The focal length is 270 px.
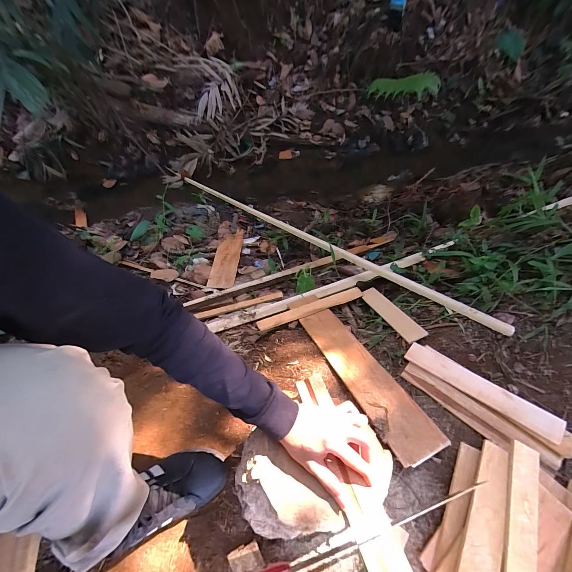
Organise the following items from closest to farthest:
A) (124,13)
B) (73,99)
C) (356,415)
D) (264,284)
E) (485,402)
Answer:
(356,415) → (485,402) → (264,284) → (73,99) → (124,13)

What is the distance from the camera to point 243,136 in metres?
1.828

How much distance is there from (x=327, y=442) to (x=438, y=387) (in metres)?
0.359

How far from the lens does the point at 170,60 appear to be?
1.839m

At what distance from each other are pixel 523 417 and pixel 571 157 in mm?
1406

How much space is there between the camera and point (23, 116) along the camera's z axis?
1.830m

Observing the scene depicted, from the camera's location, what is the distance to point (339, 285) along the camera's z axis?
0.943m

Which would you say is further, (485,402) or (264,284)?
(264,284)

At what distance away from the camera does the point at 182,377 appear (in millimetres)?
369

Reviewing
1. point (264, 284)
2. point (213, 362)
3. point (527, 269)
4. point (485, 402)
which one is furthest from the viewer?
point (264, 284)

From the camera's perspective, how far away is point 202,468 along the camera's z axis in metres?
0.506

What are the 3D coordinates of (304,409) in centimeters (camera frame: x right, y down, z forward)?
(2.9, 19.5, 42.0)

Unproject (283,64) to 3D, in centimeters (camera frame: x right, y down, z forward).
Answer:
(-1.9, -140.5, 169.5)

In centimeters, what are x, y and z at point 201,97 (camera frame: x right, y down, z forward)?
(-60.1, -134.1, 190.1)

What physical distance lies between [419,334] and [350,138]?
1764 millimetres

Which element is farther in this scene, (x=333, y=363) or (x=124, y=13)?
(x=124, y=13)

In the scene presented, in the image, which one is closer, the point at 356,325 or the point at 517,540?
the point at 517,540

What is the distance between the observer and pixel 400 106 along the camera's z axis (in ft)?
6.310

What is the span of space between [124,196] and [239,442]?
1.852m

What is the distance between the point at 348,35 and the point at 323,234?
131.8 centimetres

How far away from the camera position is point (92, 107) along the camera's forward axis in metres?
1.755

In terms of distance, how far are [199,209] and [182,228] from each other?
0.138 metres

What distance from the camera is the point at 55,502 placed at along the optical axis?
0.223 meters
